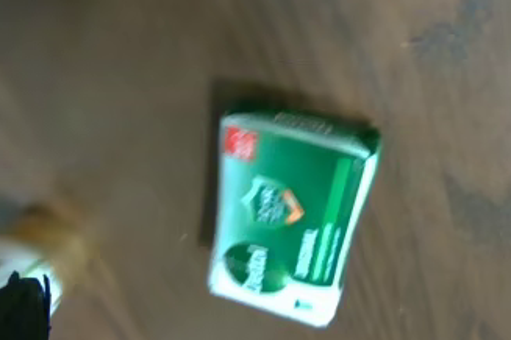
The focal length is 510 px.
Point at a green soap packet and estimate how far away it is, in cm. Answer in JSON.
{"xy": [297, 156], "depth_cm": 17.6}
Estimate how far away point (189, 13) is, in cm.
19.1
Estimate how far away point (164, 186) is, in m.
0.234
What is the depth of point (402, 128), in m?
0.190
